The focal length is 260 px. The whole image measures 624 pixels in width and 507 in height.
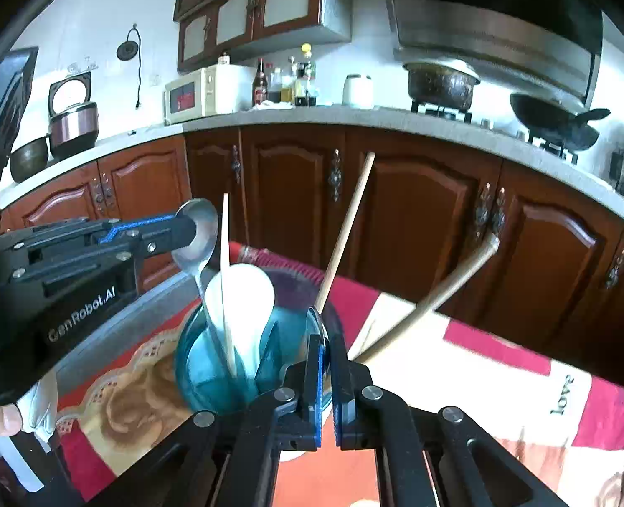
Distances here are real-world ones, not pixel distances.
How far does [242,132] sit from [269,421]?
906 mm

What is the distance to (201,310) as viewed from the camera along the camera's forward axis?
0.179 m

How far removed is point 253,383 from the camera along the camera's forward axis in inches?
6.70

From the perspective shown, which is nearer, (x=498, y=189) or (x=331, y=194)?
(x=498, y=189)

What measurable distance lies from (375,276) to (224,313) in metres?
0.651

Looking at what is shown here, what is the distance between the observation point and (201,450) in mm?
48

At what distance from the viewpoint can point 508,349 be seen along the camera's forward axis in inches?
8.77

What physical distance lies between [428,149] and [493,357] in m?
0.476

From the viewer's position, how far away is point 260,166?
2.730ft

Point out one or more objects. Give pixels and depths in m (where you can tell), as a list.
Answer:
- patterned tablecloth [485,382]: 0.215 m
- longer wooden stick [346,232]
- teal glass [204,369]
- white spoon [243,302]: 0.185 m
- thin chopstick [224,273]
- metal spoon [201,236]: 0.155 m

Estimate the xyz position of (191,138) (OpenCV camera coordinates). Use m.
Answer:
(-0.523, -0.515, 0.962)

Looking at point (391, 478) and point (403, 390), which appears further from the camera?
point (403, 390)

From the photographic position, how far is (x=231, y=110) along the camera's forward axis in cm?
112.5

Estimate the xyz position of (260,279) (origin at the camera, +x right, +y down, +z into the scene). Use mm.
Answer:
(-39, 19, 191)

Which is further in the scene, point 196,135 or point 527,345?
point 196,135

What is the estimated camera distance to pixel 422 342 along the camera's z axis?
0.863ft

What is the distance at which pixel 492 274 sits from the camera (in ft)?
1.793

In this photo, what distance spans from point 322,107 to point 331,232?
0.376m
